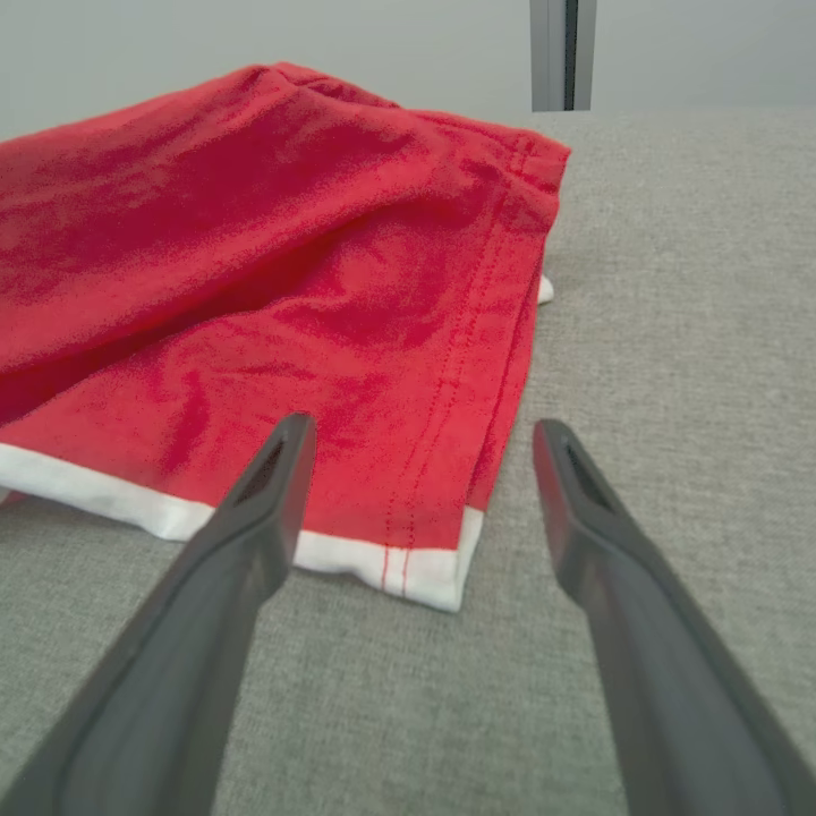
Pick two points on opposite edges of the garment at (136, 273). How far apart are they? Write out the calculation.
Real span ≈ 10.8 cm
Edges: (112, 517), (154, 98)
Span in pixels = sqrt((154 - 112)^2 + (517 - 98)^2) = 421 px
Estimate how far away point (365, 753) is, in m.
0.110
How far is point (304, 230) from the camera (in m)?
0.151
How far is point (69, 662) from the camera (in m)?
0.132
